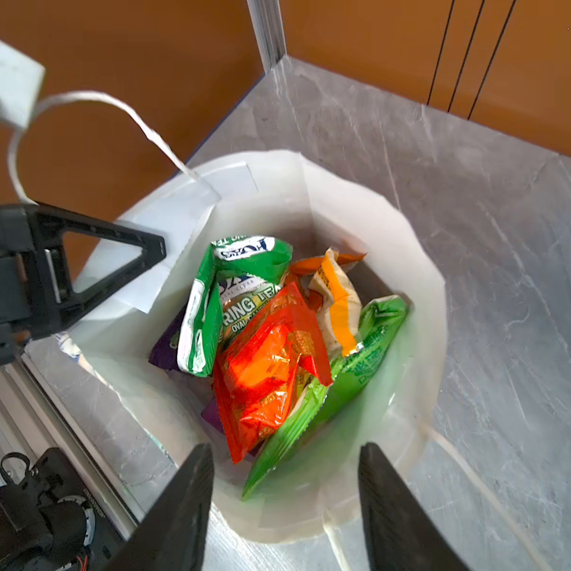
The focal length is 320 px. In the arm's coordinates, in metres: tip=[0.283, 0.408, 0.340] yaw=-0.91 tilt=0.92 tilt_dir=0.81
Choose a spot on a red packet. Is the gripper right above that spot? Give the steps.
Red packet: at (263, 375)
Spot straight below the gripper: (338, 446)
Error right in the image ≈ -0.036 m
Error up in the image ≈ 0.042 m
Image right, in the arm's axes = (cos(yaw), sin(yaw)) = (cos(-0.91), sin(-0.91)) = (0.614, -0.790)
Image up, in the arm's axes = (-sin(yaw), cos(yaw)) = (0.790, 0.614)
Move = error right × image right + error up × image up = -0.036 × (0.614, -0.790) + 0.042 × (0.790, 0.614) = (0.011, 0.054) m
New position = tip + move = (0.283, 0.408) + (0.011, 0.054) = (0.294, 0.462) m
Distance to move = √(0.011² + 0.054²) = 0.055 m
Lined up (within 0.02 m)? 0.055 ≥ 0.02, so no
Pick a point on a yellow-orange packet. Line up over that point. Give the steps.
Yellow-orange packet: at (338, 296)
Spot straight below the gripper: (338, 446)
Error right in the image ≈ 0.016 m
Error up in the image ≈ 0.095 m
Image right, in the arm's axes = (cos(yaw), sin(yaw)) = (cos(-0.91), sin(-0.91)) = (0.614, -0.790)
Image up, in the arm's axes = (-sin(yaw), cos(yaw)) = (0.790, 0.614)
Move = error right × image right + error up × image up = 0.016 × (0.614, -0.790) + 0.095 × (0.790, 0.614) = (0.085, 0.046) m
New position = tip + move = (0.283, 0.408) + (0.085, 0.046) = (0.368, 0.454) m
Distance to move = √(0.085² + 0.046²) = 0.097 m
Lined up to begin with (within 0.02 m)? 0.097 ≥ 0.02, so no
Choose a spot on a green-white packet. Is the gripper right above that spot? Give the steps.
Green-white packet: at (205, 305)
Spot straight below the gripper: (338, 446)
Error right in the image ≈ -0.067 m
Error up in the image ≈ 0.077 m
Image right, in the arm's axes = (cos(yaw), sin(yaw)) = (cos(-0.91), sin(-0.91)) = (0.614, -0.790)
Image up, in the arm's axes = (-sin(yaw), cos(yaw)) = (0.790, 0.614)
Move = error right × image right + error up × image up = -0.067 × (0.614, -0.790) + 0.077 × (0.790, 0.614) = (0.020, 0.100) m
New position = tip + move = (0.283, 0.408) + (0.020, 0.100) = (0.303, 0.508) m
Distance to move = √(0.020² + 0.100²) = 0.102 m
Lined up (within 0.02 m)? 0.102 ≥ 0.02, so no
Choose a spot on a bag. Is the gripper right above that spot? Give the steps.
Bag: at (430, 296)
Spot straight below the gripper: (338, 446)
Error right in the image ≈ 0.068 m
Error up in the image ≈ 0.075 m
Image right, in the arm's axes = (cos(yaw), sin(yaw)) = (cos(-0.91), sin(-0.91)) = (0.614, -0.790)
Image up, in the arm's axes = (-sin(yaw), cos(yaw)) = (0.790, 0.614)
Move = error right × image right + error up × image up = 0.068 × (0.614, -0.790) + 0.075 × (0.790, 0.614) = (0.101, -0.008) m
New position = tip + move = (0.283, 0.408) + (0.101, -0.008) = (0.384, 0.400) m
Distance to move = √(0.101² + (-0.008)²) = 0.101 m
Lined up (within 0.02 m)? 0.101 ≥ 0.02, so no
